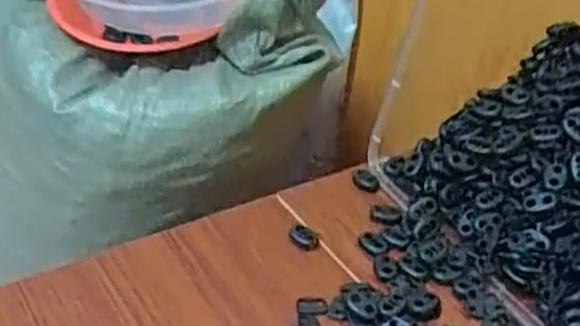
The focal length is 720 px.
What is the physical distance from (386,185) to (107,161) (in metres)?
0.287

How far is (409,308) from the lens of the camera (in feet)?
1.430

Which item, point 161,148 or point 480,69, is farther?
point 480,69

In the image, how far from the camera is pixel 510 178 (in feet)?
1.671

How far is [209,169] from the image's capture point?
2.372 ft

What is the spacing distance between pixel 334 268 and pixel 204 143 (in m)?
0.278

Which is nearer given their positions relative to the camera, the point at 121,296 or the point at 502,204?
the point at 121,296

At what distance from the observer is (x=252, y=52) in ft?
2.679

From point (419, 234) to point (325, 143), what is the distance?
0.651 m

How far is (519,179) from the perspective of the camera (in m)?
0.505

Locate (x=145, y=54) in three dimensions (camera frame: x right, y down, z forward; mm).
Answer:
(-153, -114, 793)

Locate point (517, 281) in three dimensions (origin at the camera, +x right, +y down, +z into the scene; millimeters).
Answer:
(146, 76, 454)

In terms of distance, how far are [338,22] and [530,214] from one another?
59.5 cm

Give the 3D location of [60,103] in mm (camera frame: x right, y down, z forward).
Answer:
(-225, -57, 726)

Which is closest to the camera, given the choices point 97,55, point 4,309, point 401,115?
point 4,309

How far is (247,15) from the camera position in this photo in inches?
32.34

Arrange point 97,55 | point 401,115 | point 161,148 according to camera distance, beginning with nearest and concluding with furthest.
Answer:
point 161,148
point 97,55
point 401,115

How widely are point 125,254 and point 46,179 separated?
278mm

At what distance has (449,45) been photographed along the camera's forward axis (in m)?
0.763

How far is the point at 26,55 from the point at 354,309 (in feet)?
1.628

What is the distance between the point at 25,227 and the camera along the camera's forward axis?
0.771 meters

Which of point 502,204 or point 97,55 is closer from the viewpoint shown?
point 502,204

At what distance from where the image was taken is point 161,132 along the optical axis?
699 mm
